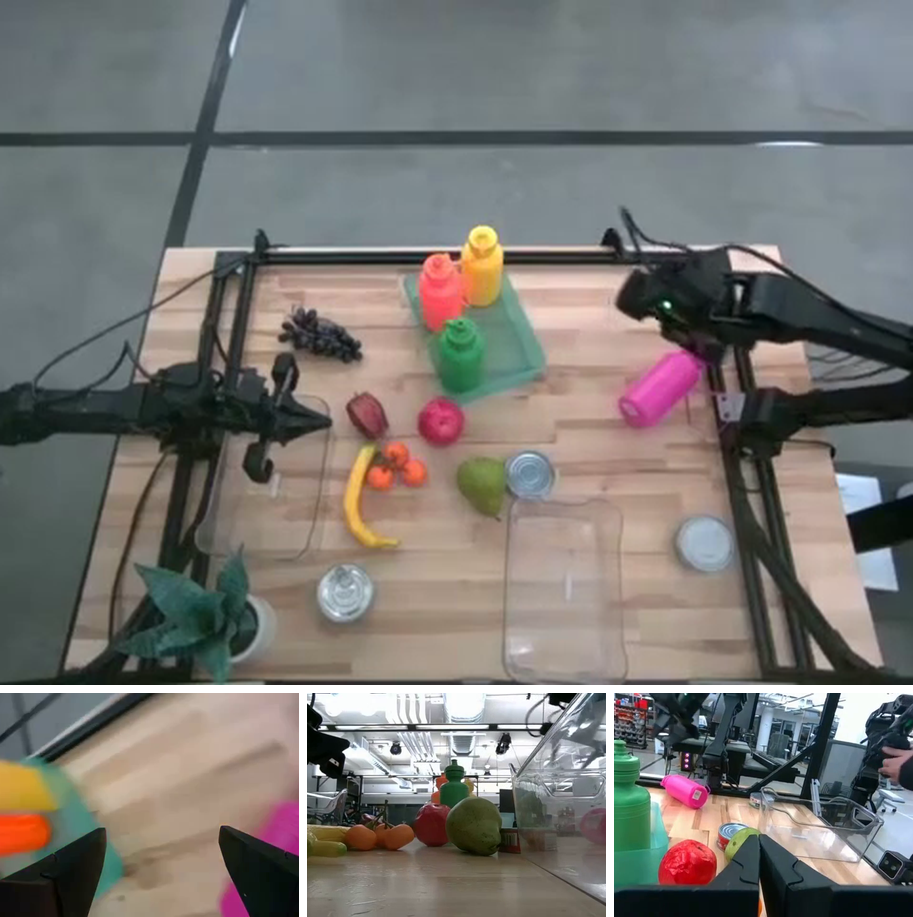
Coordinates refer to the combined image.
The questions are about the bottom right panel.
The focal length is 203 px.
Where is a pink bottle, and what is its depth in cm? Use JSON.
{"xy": [684, 791], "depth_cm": 58.3}
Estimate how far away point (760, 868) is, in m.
0.087
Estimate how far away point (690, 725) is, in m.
0.544
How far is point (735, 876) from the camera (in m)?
0.063
